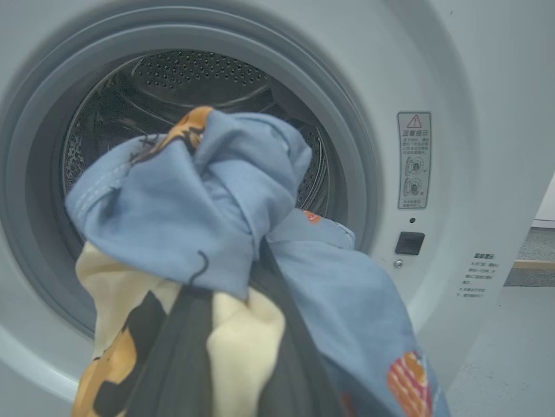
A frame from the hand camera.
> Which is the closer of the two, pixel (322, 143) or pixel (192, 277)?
pixel (192, 277)
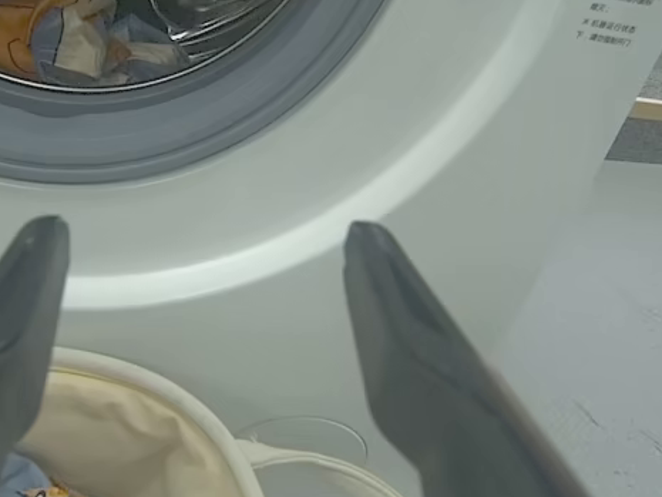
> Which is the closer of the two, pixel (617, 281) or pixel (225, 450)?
pixel (225, 450)
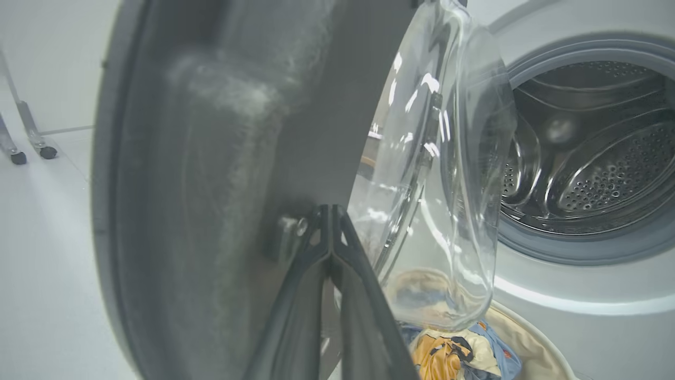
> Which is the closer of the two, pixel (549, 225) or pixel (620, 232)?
pixel (620, 232)
